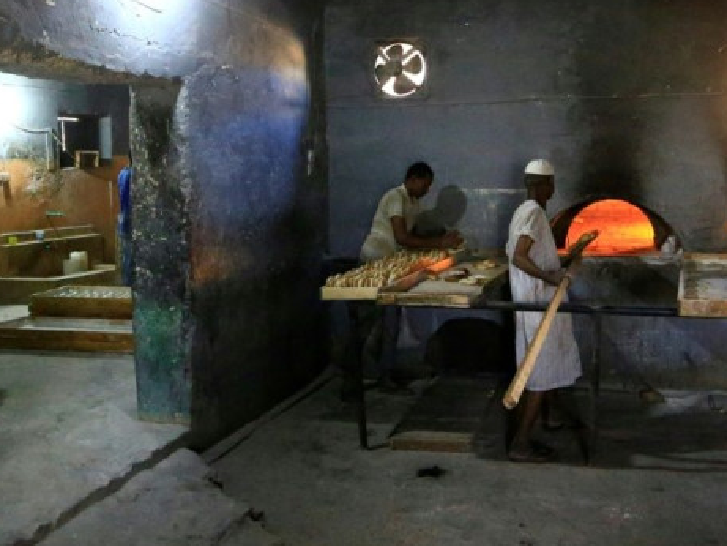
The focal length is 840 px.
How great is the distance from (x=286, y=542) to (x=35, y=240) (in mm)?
7836

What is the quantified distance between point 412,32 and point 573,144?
6.54 ft

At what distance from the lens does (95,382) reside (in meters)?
7.52

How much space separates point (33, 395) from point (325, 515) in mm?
3129

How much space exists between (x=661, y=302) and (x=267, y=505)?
435 cm

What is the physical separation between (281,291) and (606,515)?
12.0 ft

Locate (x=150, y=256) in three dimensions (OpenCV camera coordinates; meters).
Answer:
(-1.57, -0.12, 6.27)

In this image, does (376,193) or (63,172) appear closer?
(376,193)

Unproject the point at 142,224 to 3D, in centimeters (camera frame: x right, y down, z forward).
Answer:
(-163, -36, 626)

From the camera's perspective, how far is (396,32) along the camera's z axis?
851 cm

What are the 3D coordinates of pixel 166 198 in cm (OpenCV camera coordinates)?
(-144, -55, 619)

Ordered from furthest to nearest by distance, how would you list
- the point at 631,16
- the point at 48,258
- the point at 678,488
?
the point at 48,258 > the point at 631,16 > the point at 678,488

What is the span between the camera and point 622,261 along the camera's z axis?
801 centimetres

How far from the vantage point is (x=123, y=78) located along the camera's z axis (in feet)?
18.3

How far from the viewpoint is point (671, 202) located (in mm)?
7913

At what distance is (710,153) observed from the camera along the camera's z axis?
7.75 meters

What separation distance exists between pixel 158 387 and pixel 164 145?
70.0 inches

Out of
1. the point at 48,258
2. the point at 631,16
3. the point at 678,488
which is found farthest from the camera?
the point at 48,258

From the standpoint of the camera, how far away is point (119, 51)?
17.5 feet

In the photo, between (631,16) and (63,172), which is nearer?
(631,16)

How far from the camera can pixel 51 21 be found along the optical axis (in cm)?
472

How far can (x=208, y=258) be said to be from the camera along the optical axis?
6.48 m
